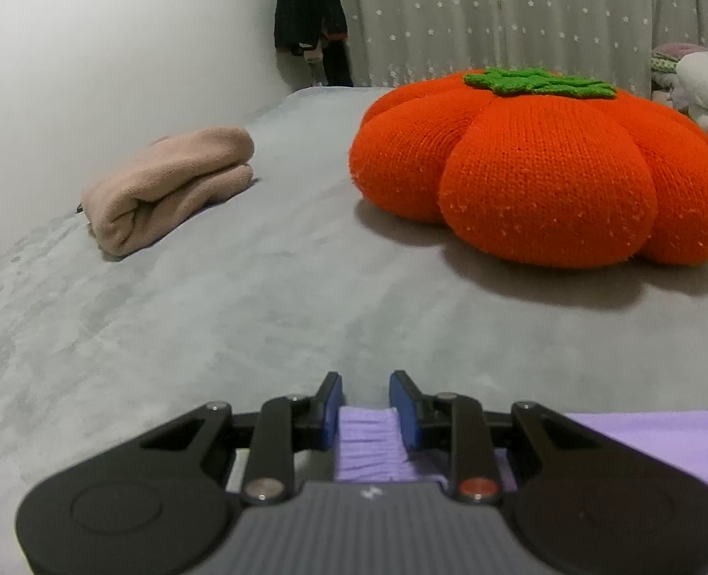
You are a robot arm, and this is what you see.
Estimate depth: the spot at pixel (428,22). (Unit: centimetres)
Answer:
Roughly 169.2 centimetres.
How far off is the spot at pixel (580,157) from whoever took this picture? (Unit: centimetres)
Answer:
Maybe 16.1 centimetres.
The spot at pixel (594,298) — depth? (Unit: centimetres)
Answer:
18.1 centimetres, roughly.
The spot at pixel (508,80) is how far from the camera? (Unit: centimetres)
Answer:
It's 26.8 centimetres away.
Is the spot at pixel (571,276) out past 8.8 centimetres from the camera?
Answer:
yep
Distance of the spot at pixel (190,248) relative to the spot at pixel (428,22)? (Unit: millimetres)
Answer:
Estimated: 2138 millimetres.
